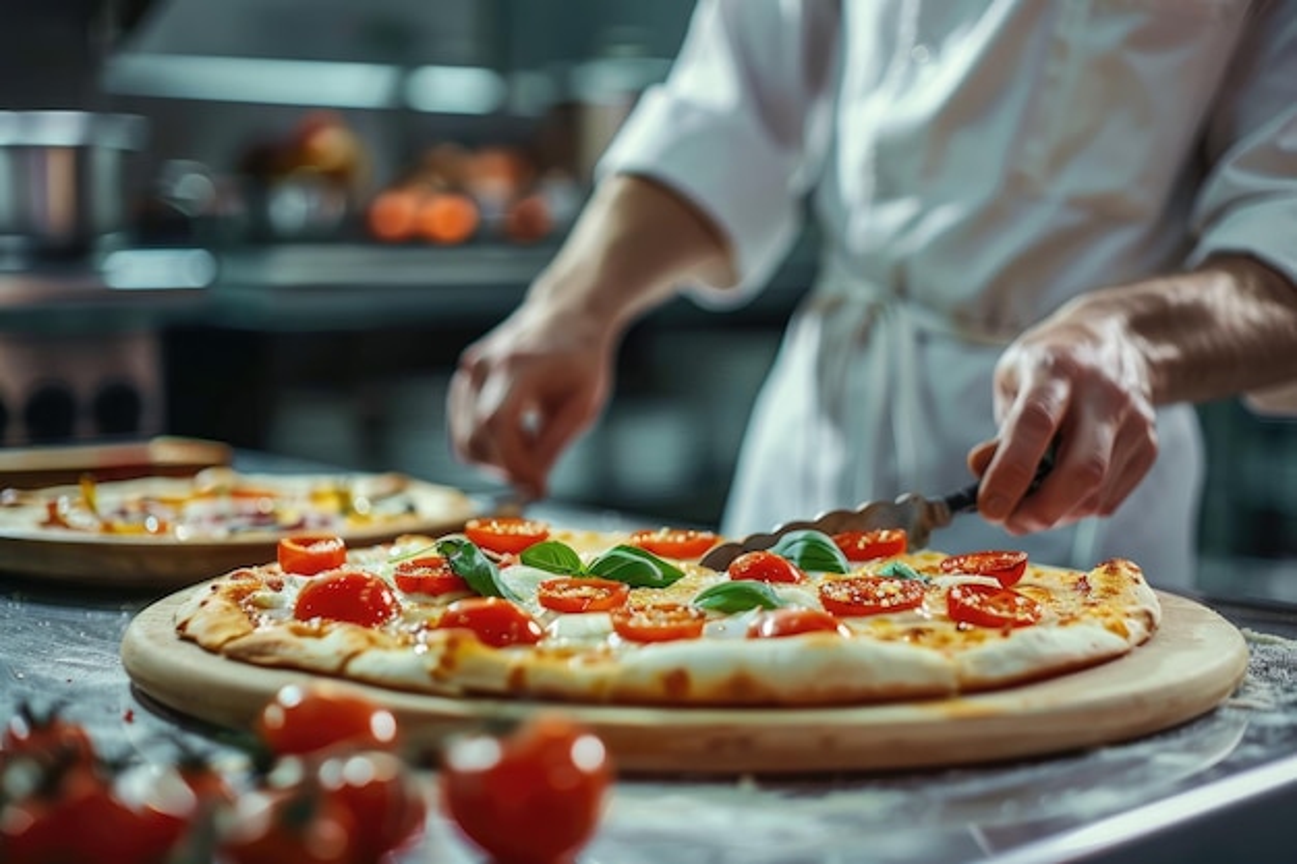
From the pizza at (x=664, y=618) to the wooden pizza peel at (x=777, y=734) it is 10.1 centimeters.
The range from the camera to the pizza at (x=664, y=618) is 90.7 centimeters.
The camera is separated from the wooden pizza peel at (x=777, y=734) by 81.7 centimeters.
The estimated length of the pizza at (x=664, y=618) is 34.9 centimeters.
